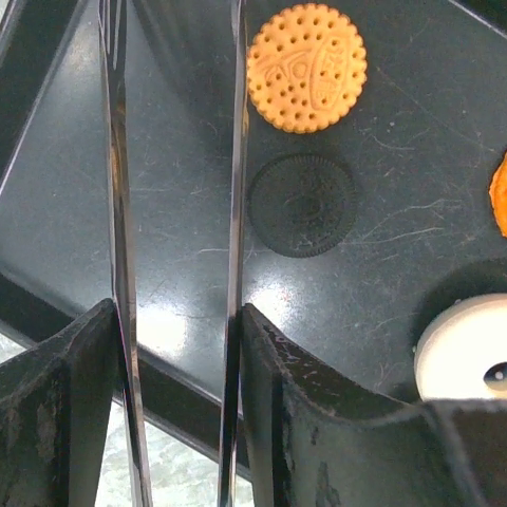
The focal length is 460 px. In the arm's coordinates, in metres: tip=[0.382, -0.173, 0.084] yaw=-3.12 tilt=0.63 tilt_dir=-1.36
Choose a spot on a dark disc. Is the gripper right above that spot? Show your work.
Dark disc: pixel (302, 194)
Going straight down, the gripper lands at: (206, 252)
Offset right in the picture ~ 0.042 m
Offset up in the picture ~ 0.031 m
Picture right, in the arm's axes = (cos(yaw), sin(yaw)) = (cos(-3.12), sin(-3.12)) = (-1.000, -0.022)
Picture up, in the arm's axes = (-sin(yaw), cos(yaw)) = (0.022, -1.000)
Move = offset right * picture right + offset up * picture up = 0.042 * (-1.000, -0.022) + 0.031 * (0.022, -1.000) = (-0.041, -0.032) m
New position = tip + move = (0.382, -0.173) + (-0.041, -0.032) = (0.341, -0.205) m
Length of the move = sqrt((-0.041)**2 + (-0.032)**2) = 0.052 m
Lined up (within 0.02 m)? 0.052 >= 0.02, so no
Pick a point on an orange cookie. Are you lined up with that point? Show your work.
Orange cookie: pixel (305, 53)
Going straight down, the gripper lands at: (206, 252)
Offset right in the picture ~ 0.039 m
Offset up in the picture ~ 0.086 m
Picture right, in the arm's axes = (cos(yaw), sin(yaw)) = (cos(-3.12), sin(-3.12)) = (-1.000, -0.022)
Picture up, in the arm's axes = (-sin(yaw), cos(yaw)) = (0.022, -1.000)
Move = offset right * picture right + offset up * picture up = 0.039 * (-1.000, -0.022) + 0.086 * (0.022, -1.000) = (-0.037, -0.087) m
New position = tip + move = (0.382, -0.173) + (-0.037, -0.087) = (0.345, -0.260) m
Length of the move = sqrt((-0.037)**2 + (-0.087)**2) = 0.095 m
Lined up (within 0.02 m)? 0.095 >= 0.02, so no
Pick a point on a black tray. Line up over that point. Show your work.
Black tray: pixel (486, 63)
Going straight down, the gripper lands at: (206, 252)
Offset right in the picture ~ 0.111 m
Offset up in the picture ~ 0.084 m
Picture right, in the arm's axes = (cos(yaw), sin(yaw)) = (cos(-3.12), sin(-3.12)) = (-1.000, -0.022)
Picture up, in the arm's axes = (-sin(yaw), cos(yaw)) = (0.022, -1.000)
Move = offset right * picture right + offset up * picture up = 0.111 * (-1.000, -0.022) + 0.084 * (0.022, -1.000) = (-0.109, -0.086) m
New position = tip + move = (0.382, -0.173) + (-0.109, -0.086) = (0.273, -0.259) m
Length of the move = sqrt((-0.109)**2 + (-0.086)**2) = 0.139 m
Lined up already (within 0.02 m)? 0.139 >= 0.02, so no
